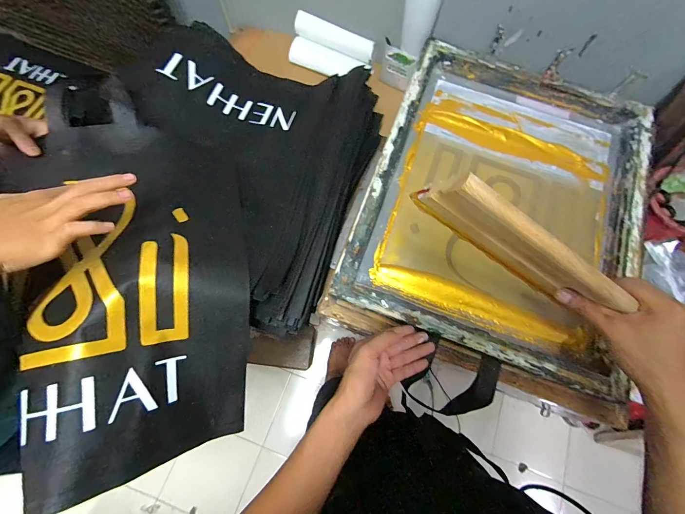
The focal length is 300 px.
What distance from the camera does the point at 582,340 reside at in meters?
0.470

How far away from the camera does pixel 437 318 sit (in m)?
0.448

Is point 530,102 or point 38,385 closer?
point 38,385

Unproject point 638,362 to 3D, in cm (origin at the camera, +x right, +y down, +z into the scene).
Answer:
(30.7, 10.9, 31.0)

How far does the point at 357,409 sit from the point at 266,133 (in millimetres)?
554

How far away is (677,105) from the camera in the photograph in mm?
657

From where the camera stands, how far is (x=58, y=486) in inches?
12.41

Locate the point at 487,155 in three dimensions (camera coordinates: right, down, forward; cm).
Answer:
(27.7, -19.3, 57.2)

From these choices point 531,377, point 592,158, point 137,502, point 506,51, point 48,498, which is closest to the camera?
point 48,498

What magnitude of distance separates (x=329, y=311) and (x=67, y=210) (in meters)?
0.348

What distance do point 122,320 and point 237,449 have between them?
1.153 m

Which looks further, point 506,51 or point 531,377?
point 506,51

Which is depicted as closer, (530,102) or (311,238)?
(311,238)

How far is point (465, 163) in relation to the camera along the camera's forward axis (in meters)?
0.571

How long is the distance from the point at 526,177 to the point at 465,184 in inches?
15.08

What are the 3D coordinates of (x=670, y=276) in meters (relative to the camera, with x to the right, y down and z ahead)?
(0.631, 0.038, 0.577)

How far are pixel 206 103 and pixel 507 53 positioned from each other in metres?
0.711

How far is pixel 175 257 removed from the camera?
0.411 metres

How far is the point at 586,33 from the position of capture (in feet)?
2.124

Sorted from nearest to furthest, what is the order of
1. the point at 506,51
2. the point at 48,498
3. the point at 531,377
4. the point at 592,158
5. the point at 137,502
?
the point at 48,498 < the point at 531,377 < the point at 592,158 < the point at 506,51 < the point at 137,502

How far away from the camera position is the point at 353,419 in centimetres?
35.1

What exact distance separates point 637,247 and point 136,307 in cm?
74.9

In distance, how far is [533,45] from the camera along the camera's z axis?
673mm
